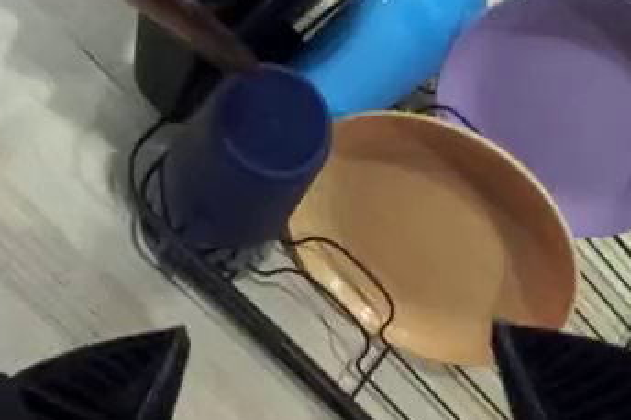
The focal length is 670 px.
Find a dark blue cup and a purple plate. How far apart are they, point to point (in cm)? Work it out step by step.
Dark blue cup: at (246, 154), depth ≈ 27.3 cm
Purple plate: at (576, 74), depth ≈ 42.3 cm
Difference across the image ≈ 20.5 cm
Depth difference = 42.3 − 27.3 = 15.0 cm
Straight-line distance = √(difference across the image² + depth difference²) = √(20.5² + 15.0²) = 25.4 cm
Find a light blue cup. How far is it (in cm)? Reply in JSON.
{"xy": [378, 50], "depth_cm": 40.0}
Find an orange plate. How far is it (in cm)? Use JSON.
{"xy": [426, 200], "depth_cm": 37.3}
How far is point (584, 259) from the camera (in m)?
0.550
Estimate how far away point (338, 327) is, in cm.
45.3
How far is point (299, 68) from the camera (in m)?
0.393
